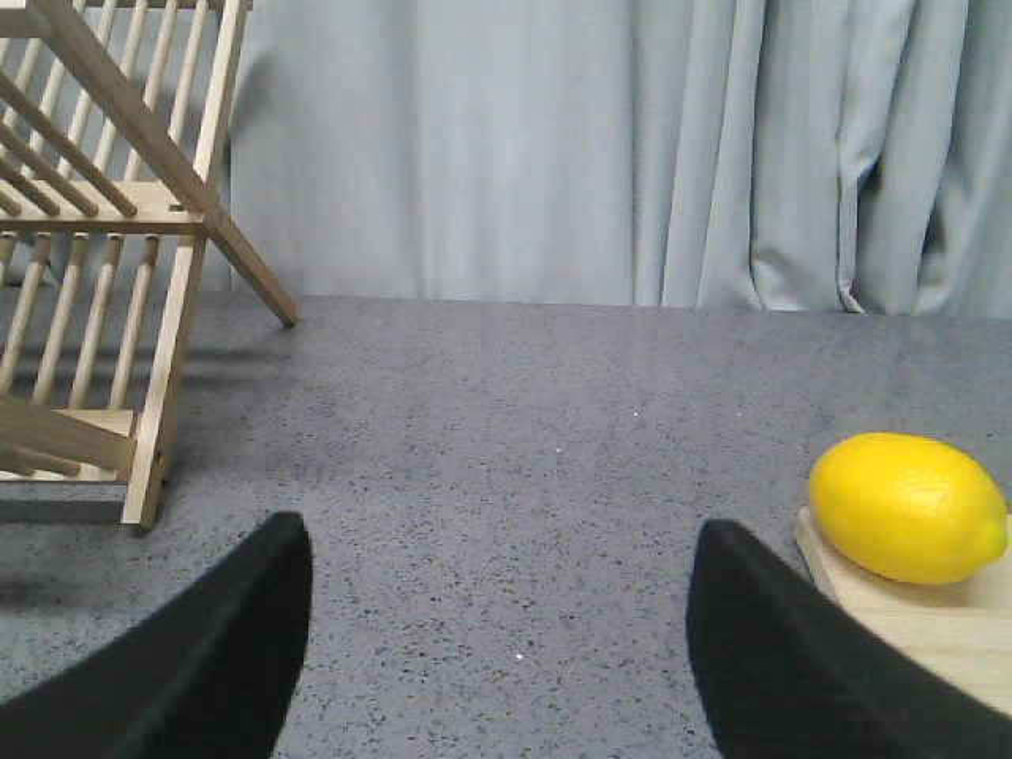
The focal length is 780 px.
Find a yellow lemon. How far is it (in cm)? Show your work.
Pixel: (908, 506)
Opposite edges: (908, 435), (908, 581)
Apparent size = 581 - 435 = 146 px
Physical size ≈ 6.4 cm
Depth = focal length * physical size / apparent size = 780 * 6.4 / 146 = 34.2 cm
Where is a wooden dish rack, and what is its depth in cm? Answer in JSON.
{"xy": [103, 185], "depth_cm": 43.1}
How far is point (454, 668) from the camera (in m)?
0.344
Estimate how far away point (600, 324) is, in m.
0.680
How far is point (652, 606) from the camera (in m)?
0.378
